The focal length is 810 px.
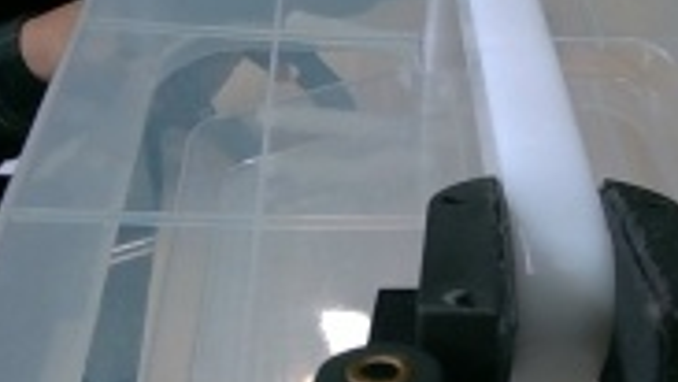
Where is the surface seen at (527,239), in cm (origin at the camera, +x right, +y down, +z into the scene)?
(2.4, 0.6, 9.8)

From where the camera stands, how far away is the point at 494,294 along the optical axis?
7.8 centimetres

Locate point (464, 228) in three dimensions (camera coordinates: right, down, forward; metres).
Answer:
(0.015, 0.004, 0.093)

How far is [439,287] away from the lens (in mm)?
80

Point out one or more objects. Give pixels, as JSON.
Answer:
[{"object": "white bar", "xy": [527, 135]}]

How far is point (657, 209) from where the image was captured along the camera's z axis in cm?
9.9

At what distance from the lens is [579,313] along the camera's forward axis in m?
0.09

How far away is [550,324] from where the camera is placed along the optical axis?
93mm

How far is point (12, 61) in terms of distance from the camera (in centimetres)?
50.0

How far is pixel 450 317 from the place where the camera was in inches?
2.99

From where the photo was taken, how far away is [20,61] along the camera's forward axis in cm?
49.8
